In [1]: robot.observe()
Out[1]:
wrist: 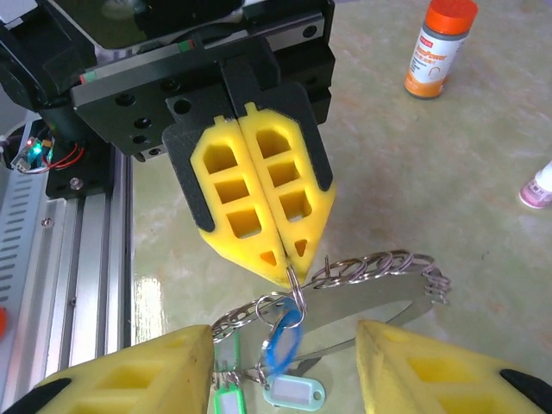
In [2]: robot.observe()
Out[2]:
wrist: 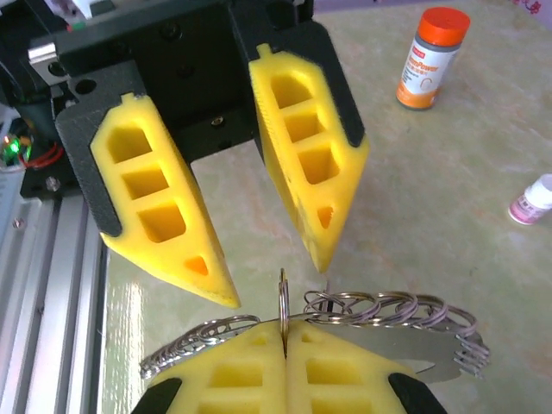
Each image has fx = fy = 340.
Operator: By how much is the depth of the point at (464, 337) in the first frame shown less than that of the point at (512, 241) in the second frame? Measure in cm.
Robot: 5 centimeters.
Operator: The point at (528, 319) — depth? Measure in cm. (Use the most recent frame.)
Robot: 29 centimeters.
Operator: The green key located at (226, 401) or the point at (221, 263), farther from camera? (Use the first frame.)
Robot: The point at (221, 263).
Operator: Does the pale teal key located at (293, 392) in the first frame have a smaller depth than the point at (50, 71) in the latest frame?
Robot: Nope.
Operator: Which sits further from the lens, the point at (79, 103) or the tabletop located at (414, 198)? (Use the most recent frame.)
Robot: The tabletop located at (414, 198).
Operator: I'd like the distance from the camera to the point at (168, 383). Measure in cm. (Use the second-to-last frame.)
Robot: 6 centimeters.
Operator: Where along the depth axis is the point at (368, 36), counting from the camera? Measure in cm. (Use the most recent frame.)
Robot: 55 centimeters.
